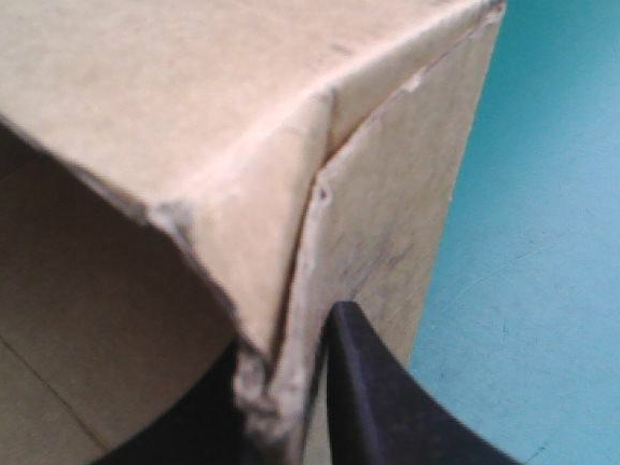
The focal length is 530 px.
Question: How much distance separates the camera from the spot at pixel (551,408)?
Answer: The camera is 245 millimeters from the spot at pixel (551,408).

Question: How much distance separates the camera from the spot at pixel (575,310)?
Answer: The camera is 271 millimeters from the spot at pixel (575,310).

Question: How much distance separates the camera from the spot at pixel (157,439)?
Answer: The camera is 69 millimeters from the spot at pixel (157,439).

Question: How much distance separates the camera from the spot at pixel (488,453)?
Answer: The camera is 69 millimeters from the spot at pixel (488,453).

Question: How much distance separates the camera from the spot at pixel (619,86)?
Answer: The camera is 362 millimeters from the spot at pixel (619,86).

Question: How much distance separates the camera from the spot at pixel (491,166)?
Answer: The camera is 326 millimeters from the spot at pixel (491,166).

